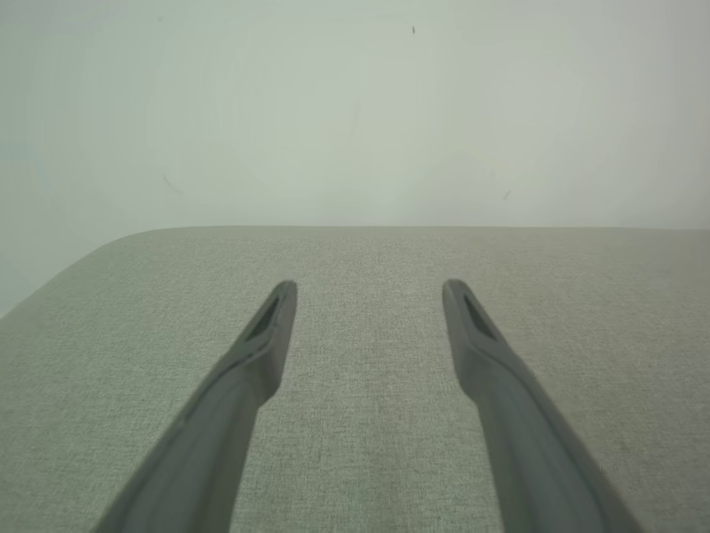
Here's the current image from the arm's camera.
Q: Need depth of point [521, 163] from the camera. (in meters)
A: 0.615 m
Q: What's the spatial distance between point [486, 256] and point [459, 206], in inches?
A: 11.1 in
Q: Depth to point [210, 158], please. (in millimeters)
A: 608 mm
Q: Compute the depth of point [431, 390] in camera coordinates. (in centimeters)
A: 22.8 cm
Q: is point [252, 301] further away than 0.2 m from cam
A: Yes
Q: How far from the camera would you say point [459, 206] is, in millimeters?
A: 648 mm
